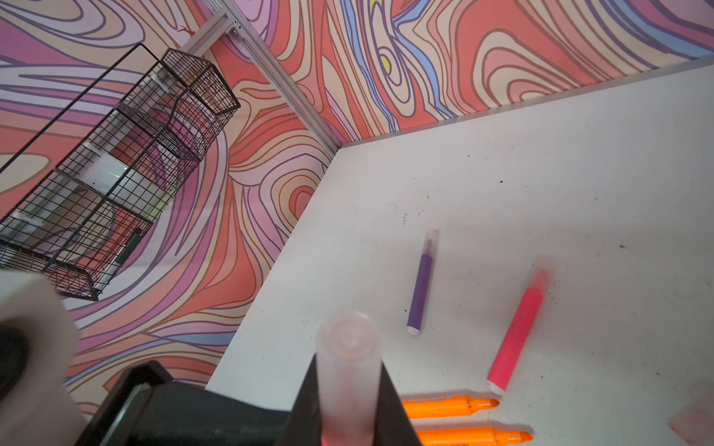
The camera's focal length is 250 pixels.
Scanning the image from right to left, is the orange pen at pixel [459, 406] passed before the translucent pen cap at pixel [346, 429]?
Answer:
yes
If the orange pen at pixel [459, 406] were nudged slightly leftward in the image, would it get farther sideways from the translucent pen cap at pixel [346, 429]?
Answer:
no
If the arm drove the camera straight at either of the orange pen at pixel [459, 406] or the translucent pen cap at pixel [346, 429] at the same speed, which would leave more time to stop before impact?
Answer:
the orange pen
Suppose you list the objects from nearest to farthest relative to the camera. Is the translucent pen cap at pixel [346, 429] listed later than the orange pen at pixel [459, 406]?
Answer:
no
